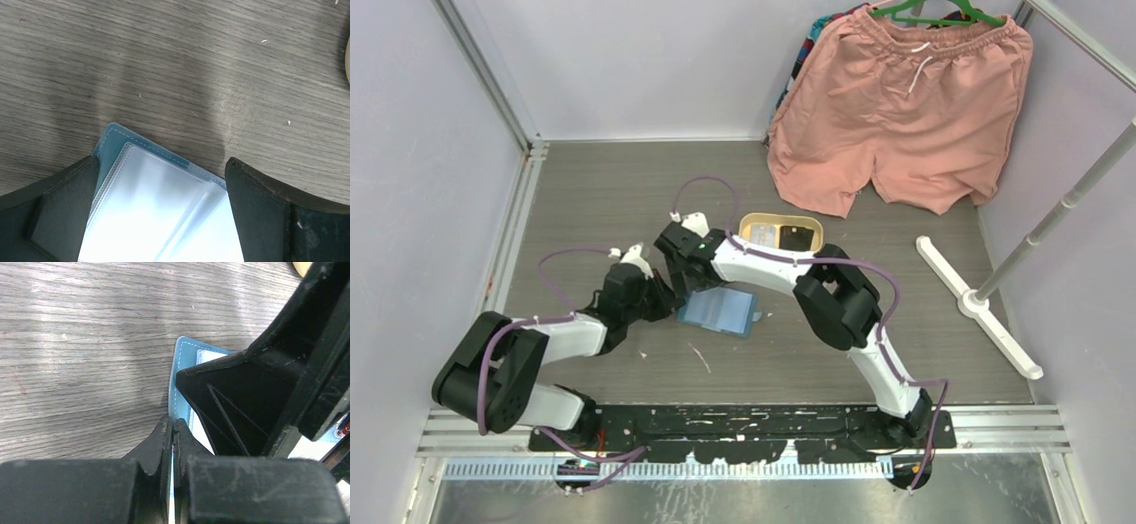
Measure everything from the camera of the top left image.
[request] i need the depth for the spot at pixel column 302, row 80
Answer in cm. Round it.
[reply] 15 cm
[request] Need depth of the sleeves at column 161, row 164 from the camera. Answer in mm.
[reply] 155 mm
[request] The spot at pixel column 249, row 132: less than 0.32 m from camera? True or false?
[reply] True
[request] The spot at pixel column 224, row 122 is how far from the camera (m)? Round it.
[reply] 0.15 m
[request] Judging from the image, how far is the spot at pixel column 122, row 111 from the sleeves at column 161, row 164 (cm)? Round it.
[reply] 4 cm
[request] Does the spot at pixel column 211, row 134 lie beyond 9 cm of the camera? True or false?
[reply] True
